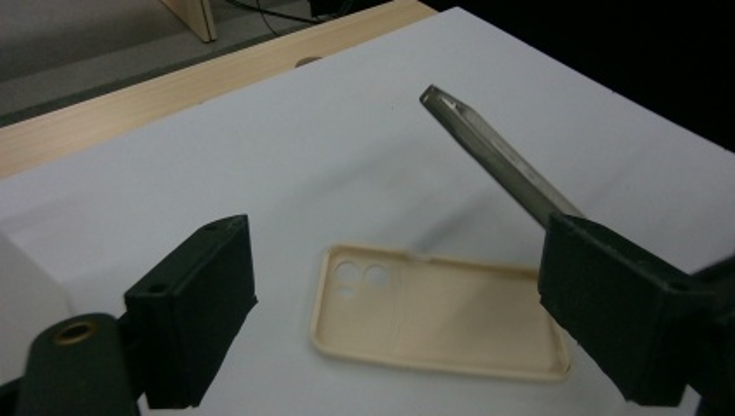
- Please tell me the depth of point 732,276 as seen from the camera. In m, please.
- 0.166 metres from the camera.
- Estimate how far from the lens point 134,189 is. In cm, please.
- 30.4 centimetres or so.
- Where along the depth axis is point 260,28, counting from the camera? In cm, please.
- 175.6 centimetres, roughly.
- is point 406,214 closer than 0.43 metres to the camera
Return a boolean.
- true
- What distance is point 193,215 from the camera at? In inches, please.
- It's 11.6 inches away.
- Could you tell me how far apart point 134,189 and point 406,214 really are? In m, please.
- Roughly 0.223 metres in a straight line.
